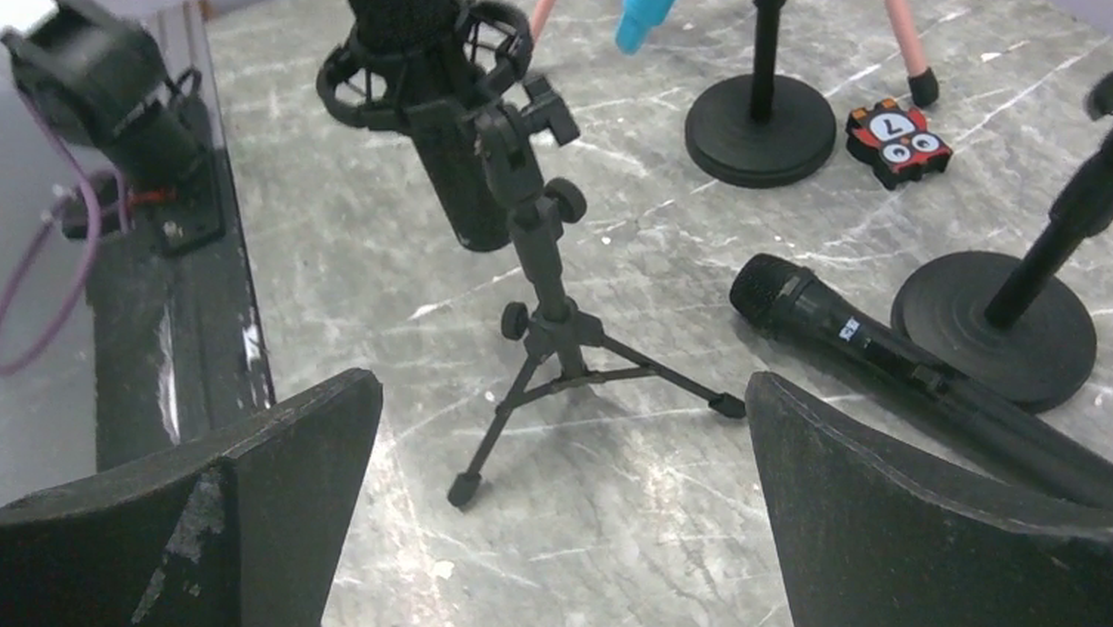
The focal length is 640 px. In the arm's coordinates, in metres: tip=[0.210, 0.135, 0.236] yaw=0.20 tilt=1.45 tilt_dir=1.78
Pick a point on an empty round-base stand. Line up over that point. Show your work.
Empty round-base stand: at (994, 331)
Where the gripper would land: (628, 579)
Gap right in the picture ≈ 0.222 m
Gap up in the picture ≈ 0.127 m
Picture right, in the arm's axes = (cos(yaw), sin(yaw)) = (cos(0.20), sin(0.20)) = (0.980, 0.199)
Picture up, in the arm's axes = (-sin(yaw), cos(yaw)) = (-0.199, 0.980)
Move = gap right × picture right + gap up × picture up = 0.222 × (0.980, 0.199) + 0.127 × (-0.199, 0.980) = (0.192, 0.169) m
New position = tip + move = (0.210, 0.135) + (0.192, 0.169) = (0.402, 0.304) m
Length of the move = √(0.192² + 0.169²) = 0.256 m
Already lined up (within 0.02 m)? 0.256 ≥ 0.02, so no
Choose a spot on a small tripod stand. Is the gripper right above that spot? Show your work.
Small tripod stand: at (543, 295)
Where the gripper would land: (628, 579)
Gap right in the picture ≈ -0.030 m
Gap up in the picture ≈ 0.110 m
Picture right, in the arm's axes = (cos(yaw), sin(yaw)) = (cos(0.20), sin(0.20)) = (0.980, 0.199)
Picture up, in the arm's axes = (-sin(yaw), cos(yaw)) = (-0.199, 0.980)
Move = gap right × picture right + gap up × picture up = -0.030 × (0.980, 0.199) + 0.110 × (-0.199, 0.980) = (-0.051, 0.102) m
New position = tip + move = (0.210, 0.135) + (-0.051, 0.102) = (0.159, 0.237) m
Length of the move = √((-0.051)² + 0.102²) = 0.114 m
Lined up (within 0.02 m)? 0.114 ≥ 0.02, so no
